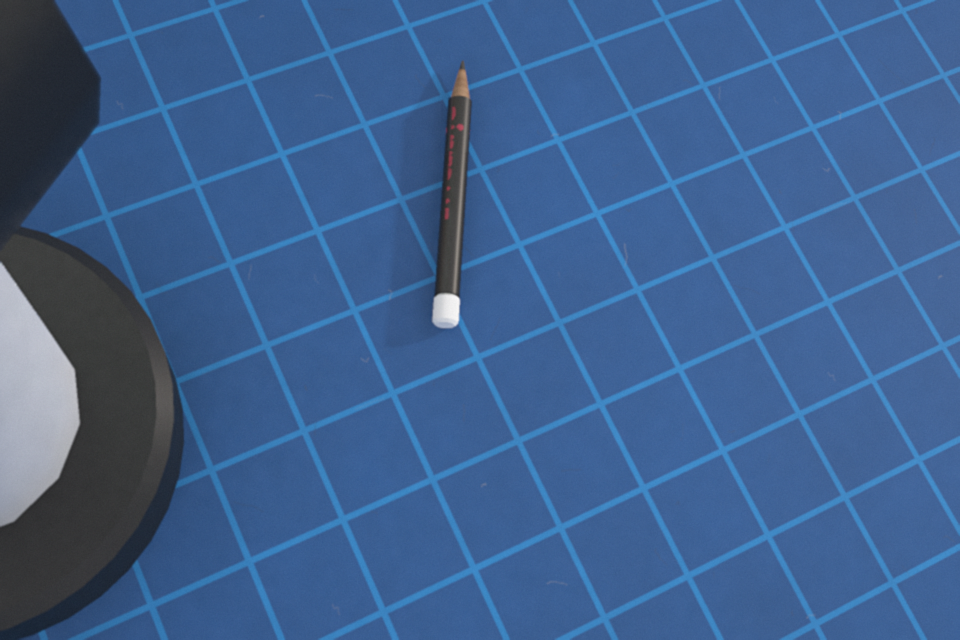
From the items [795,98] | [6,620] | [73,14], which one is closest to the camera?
[6,620]

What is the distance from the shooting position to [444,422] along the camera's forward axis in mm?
351

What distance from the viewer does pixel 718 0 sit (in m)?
0.415

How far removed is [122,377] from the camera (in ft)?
1.006

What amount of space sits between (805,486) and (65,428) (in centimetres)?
22.0

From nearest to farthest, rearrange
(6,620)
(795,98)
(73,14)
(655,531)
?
1. (6,620)
2. (655,531)
3. (73,14)
4. (795,98)

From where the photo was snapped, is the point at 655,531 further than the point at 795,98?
No

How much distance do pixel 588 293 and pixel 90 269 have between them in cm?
15.3

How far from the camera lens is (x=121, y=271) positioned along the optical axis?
1.156 ft

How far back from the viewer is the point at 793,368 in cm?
37.3

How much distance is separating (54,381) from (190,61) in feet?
0.474

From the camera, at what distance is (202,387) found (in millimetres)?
344

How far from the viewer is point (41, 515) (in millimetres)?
293

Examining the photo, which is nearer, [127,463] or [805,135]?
[127,463]

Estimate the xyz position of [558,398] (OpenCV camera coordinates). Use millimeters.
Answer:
(25, 25, 358)

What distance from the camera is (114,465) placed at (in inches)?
11.78

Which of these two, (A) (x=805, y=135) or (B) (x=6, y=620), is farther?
(A) (x=805, y=135)

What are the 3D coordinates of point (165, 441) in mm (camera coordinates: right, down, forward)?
(-84, 32, 306)

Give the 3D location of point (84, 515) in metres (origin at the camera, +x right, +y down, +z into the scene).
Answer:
(-0.101, 0.050, 0.294)

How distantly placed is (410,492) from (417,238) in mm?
82

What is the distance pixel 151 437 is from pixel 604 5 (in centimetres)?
22.0

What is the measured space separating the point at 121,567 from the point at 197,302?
3.31 inches

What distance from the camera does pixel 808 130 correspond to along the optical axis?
403 mm
